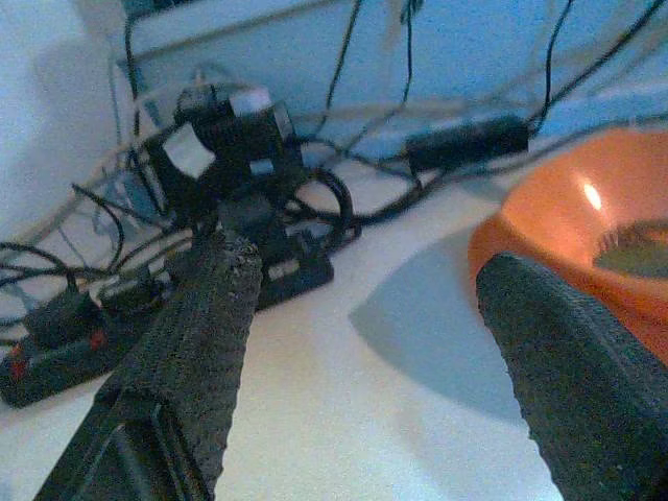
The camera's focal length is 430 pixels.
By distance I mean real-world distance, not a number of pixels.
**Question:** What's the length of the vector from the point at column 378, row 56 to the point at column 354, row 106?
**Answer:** 6.4 cm

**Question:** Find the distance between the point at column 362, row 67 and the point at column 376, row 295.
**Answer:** 30.5 cm

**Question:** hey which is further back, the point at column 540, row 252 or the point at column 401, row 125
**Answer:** The point at column 401, row 125

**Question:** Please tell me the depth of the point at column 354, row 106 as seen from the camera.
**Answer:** 51.4 cm

